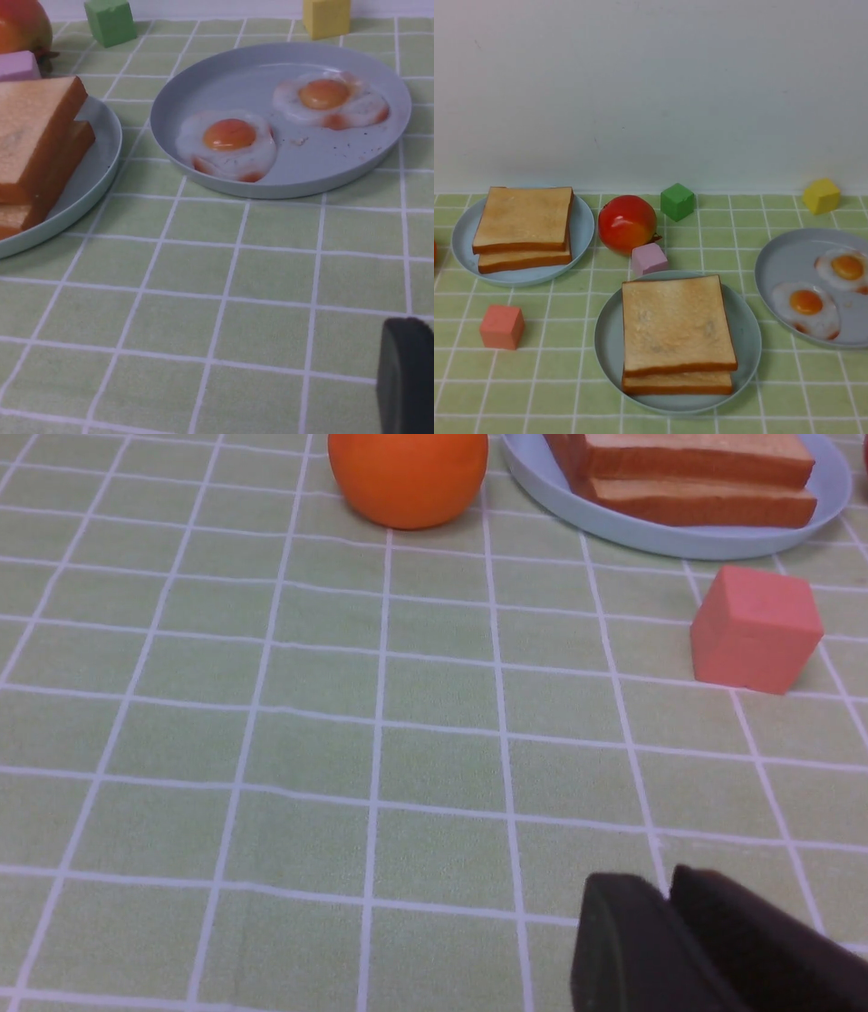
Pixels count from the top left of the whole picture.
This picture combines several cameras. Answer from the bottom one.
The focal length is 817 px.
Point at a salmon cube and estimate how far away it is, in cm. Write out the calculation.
Location: (755, 629)
Edges: (747, 689), (767, 572)
Apparent span = sqrt((767 - 747)^2 + (689 - 572)^2) = 119 px
Real span: about 4.8 cm
Distance from the camera = focal length * real span / apparent span = 817 * 4.8 / 119 = 33.0 cm
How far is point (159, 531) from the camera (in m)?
0.39
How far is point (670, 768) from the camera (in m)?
0.30
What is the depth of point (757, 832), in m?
0.29
